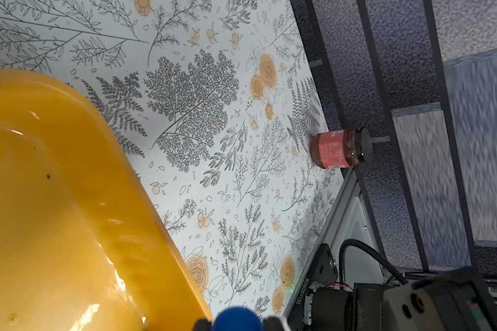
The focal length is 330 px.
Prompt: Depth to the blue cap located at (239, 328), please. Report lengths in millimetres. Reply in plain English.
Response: Relative to the camera, the blue cap located at (239, 328) sits at a depth of 82 millimetres.

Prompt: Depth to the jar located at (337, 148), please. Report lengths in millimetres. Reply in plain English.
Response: Relative to the camera, the jar located at (337, 148) sits at a depth of 509 millimetres.

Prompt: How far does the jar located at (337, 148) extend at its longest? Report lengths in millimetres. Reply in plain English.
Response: The maximum extent of the jar located at (337, 148) is roughly 93 millimetres.

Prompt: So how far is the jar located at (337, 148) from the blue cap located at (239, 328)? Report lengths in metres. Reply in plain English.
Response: Measured point to point, the jar located at (337, 148) and the blue cap located at (239, 328) are 0.457 metres apart.

